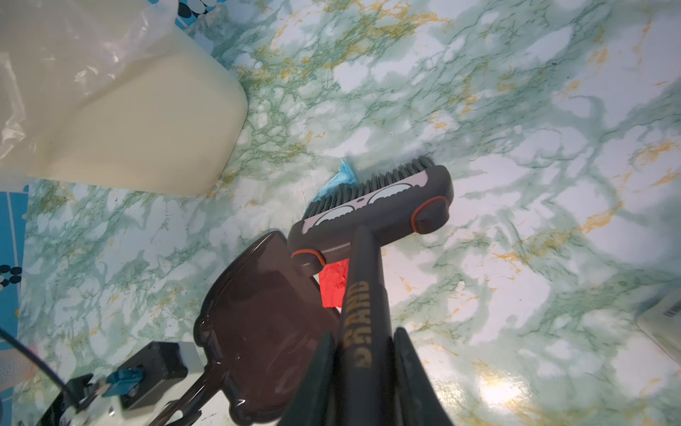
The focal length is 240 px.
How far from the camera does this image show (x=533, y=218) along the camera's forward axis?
222mm

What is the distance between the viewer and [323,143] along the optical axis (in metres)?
0.305

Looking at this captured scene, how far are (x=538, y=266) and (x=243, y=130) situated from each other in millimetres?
392

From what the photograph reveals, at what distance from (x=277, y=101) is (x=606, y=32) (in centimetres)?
36.6

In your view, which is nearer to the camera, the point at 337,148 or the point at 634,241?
the point at 634,241

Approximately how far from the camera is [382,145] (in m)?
0.278

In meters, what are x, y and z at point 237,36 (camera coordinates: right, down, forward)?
(-0.195, -0.254, 0.380)

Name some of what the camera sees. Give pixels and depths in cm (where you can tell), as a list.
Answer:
- grey brush (372,206): 18.1 cm
- light blue scrap (342,179): 27.5 cm
- dark brown dustpan (265,324): 27.9 cm
- red paper scrap (333,286)

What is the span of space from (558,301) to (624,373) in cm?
6.3

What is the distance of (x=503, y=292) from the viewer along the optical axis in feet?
0.728

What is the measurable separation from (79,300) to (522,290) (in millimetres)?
688

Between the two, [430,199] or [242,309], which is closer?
[430,199]

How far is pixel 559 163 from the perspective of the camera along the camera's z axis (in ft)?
0.724

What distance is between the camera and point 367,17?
0.307 meters

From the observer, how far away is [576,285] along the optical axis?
0.673 feet

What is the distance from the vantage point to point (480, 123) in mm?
247

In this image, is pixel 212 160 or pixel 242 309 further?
pixel 212 160

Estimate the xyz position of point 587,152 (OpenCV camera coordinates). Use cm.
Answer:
(20.5, -4.5, 21.5)
